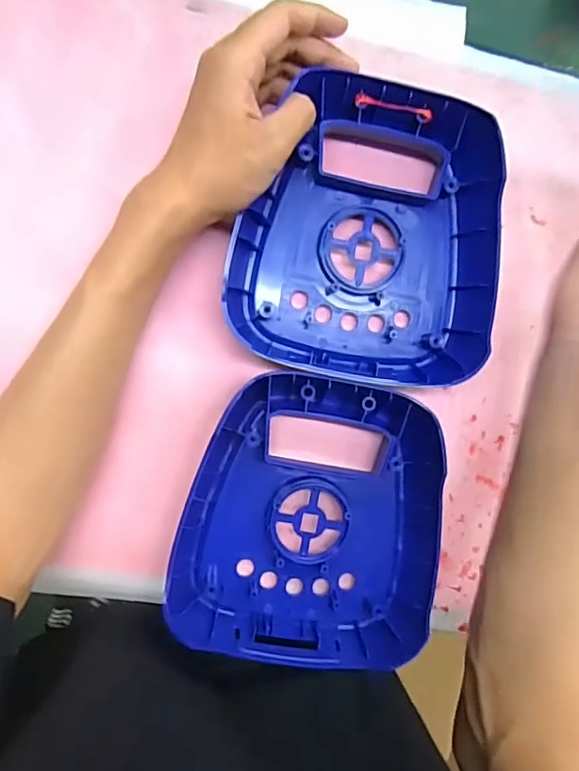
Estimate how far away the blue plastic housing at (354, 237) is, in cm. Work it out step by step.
Opposite edges: (364, 75), (364, 383)
True size ≈ 19.4 cm
Size in pixels = 383 - 75 = 308 px
Focal length ≈ 540 px
Distance from the camera = focal length × true size / size in pixels = 540 × 19.4 / 308 = 34.0 cm
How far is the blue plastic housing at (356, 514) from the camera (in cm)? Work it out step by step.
Opposite edges: (303, 374), (303, 668)
True size ≈ 18.9 cm
Size in pixels = 668 - 374 = 294 px
Distance from the camera = focal length × true size / size in pixels = 540 × 18.9 / 294 = 34.7 cm
